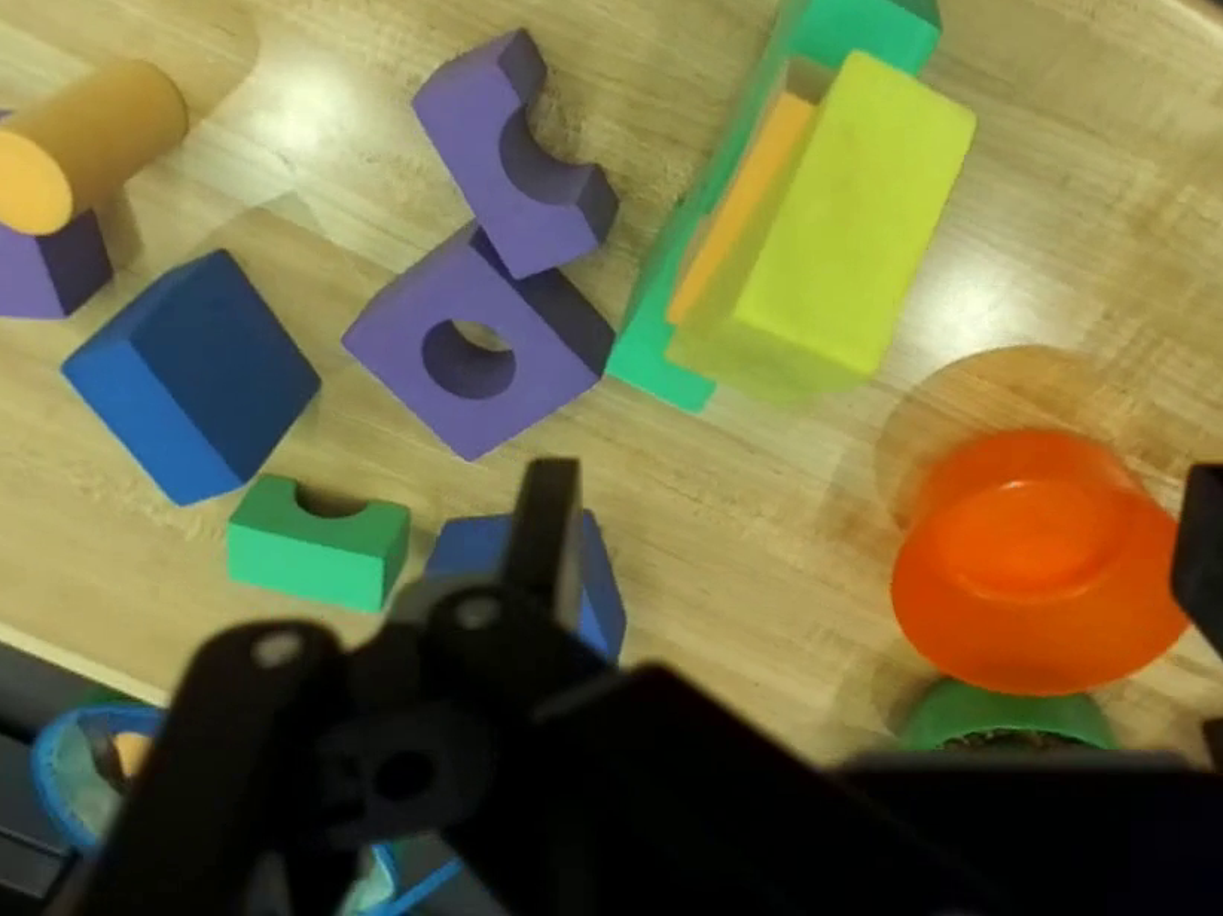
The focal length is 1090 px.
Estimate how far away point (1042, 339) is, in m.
0.43
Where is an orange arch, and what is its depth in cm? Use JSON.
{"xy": [743, 208], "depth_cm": 29.4}
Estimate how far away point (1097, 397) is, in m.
0.44
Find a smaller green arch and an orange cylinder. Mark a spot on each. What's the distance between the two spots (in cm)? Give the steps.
Smaller green arch: at (322, 556), depth ≈ 50.5 cm
Orange cylinder: at (82, 142), depth ≈ 37.3 cm
Offset in the image plane ≈ 16.8 cm
Depth offset = 50.5 - 37.3 = 13.2 cm
Straight-line distance = √(offset in the image plane² + depth offset²) = √(16.8² + 13.2²) = 21.4 cm
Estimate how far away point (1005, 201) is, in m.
0.40
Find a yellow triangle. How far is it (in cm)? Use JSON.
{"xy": [863, 225], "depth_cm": 26.6}
